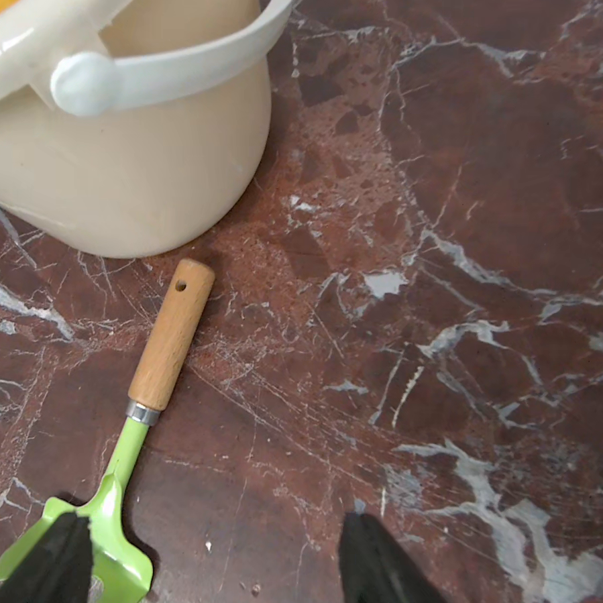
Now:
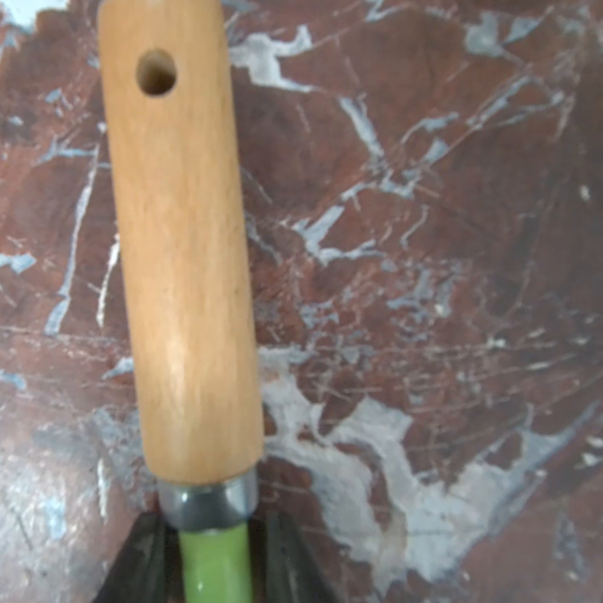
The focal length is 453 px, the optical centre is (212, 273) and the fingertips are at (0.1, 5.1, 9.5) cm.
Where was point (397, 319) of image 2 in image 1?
[545, 464]
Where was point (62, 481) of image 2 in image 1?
[365, 493]
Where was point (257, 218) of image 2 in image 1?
[474, 398]
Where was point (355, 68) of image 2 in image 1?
[530, 343]
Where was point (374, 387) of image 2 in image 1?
[530, 494]
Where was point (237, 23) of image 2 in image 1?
[473, 314]
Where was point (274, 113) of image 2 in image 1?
[487, 354]
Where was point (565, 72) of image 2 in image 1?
out of view
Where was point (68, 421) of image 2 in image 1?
[371, 465]
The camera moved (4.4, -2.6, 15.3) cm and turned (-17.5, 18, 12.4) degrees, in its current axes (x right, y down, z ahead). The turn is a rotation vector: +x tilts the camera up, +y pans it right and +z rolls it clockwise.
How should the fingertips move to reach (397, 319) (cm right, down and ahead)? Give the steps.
Match in image 1: (545, 464)
Lens distortion: small, but non-square pixels can throw off triangulation
Depth by eye ≈ 9.7 cm
Right of the camera = (x - centre x) · depth / focal length = (397 - 212) · 9.7 / 453 = 4.0 cm
Down from the camera = (y - centre y) · depth / focal length = (319 - 273) · 9.7 / 453 = 1.0 cm
From the fingertips = (right, down, depth) - fingertips = (4.0, 1.0, 9.7) - (0.1, 5.1, 9.5) = (3.9, -4.1, 0.2) cm
Would closing now pinch that exact spot? no
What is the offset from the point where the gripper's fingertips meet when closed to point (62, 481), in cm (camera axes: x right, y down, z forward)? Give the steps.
Match in image 1: (365, 493)
Lens distortion: small
Without the rotation = (365, 493) rotated by (17.5, -18, -12.4) degrees = (235, 315)
Shift in x = 235 - 62 = 173 px
Pixels from centre = 235 - 212 = 23 px
Depth = (focal length · move right - pixels from centre · move ahead) / shift = (453 · 4.4 - 23 · 15.3) / 173 = (1993.2 - 351.9) / 173 = 1641.3 / 173 = 9.5 cm
Right of the camera ≈ -3.1 cm
Down from the camera ≈ 4.1 cm
From the fingertips = (right, down, depth) - fingertips = (-3.1, 4.1, 9.5) - (0.1, 5.1, 9.5) = (-3.2, -1.0, 0.0) cm
Would closing now pinch that exact spot? maybe
